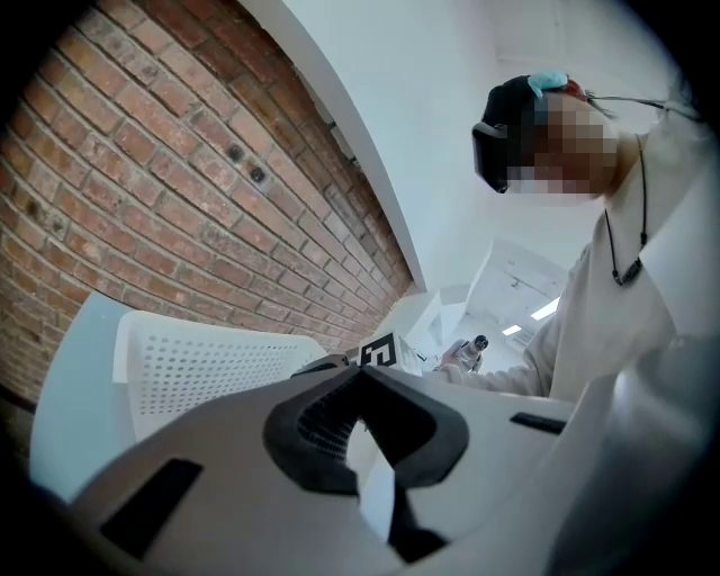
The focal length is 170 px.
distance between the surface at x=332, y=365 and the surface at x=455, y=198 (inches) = 33.8
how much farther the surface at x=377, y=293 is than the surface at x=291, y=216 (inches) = 18.9
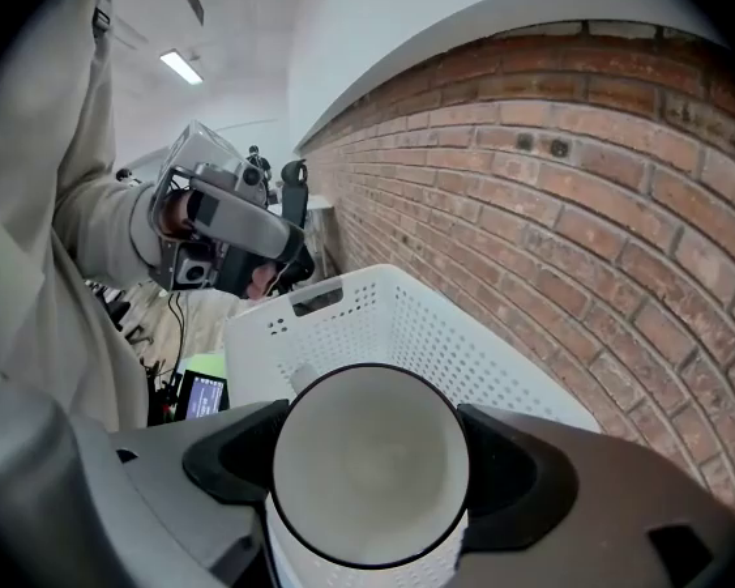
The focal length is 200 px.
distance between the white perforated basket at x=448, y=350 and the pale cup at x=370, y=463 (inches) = 7.5
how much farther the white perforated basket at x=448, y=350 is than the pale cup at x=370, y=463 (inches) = 6.3
